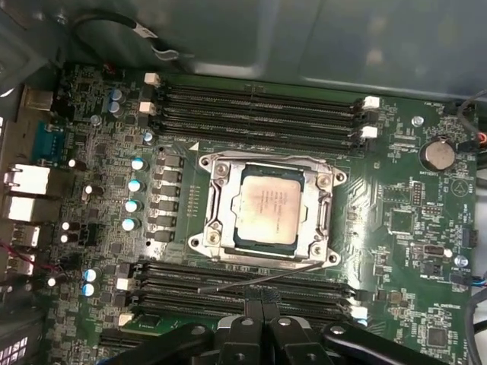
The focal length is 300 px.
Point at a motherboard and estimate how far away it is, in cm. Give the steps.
Pixel: (395, 220)
Edge pixels: (61, 214), (473, 214)
Size in pixels = 473 − 61 = 412 px
Real size ≈ 29.0 cm
Distance from the camera = focal length × real size / size in pixels = 300 × 29.0 / 412 = 21.1 cm
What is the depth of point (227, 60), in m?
0.204
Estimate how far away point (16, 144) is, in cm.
18.8
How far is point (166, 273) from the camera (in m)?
0.204
